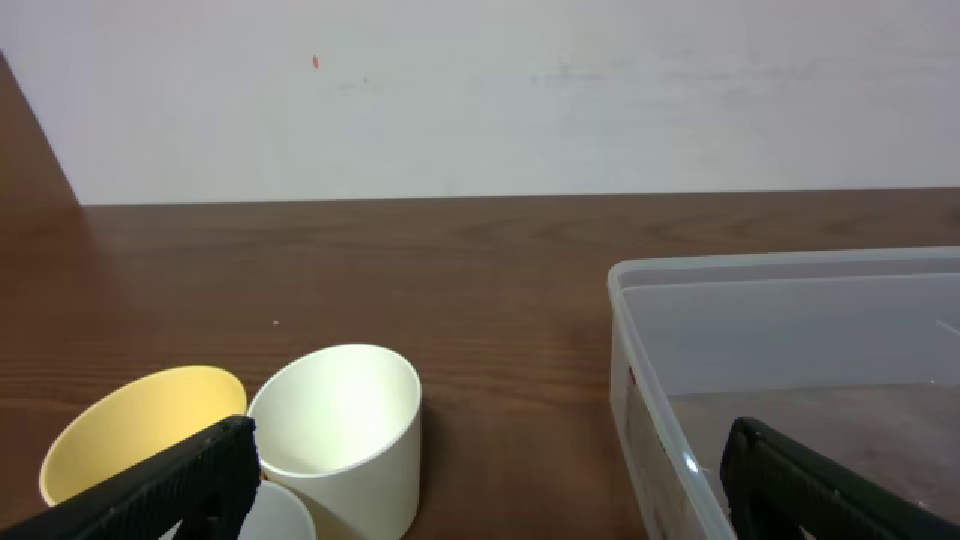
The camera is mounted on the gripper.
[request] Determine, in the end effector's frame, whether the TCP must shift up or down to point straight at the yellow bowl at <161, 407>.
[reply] down
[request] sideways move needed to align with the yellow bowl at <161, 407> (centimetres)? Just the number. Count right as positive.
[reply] -15.7
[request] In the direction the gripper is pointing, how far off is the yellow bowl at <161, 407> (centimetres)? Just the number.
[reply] 11.1
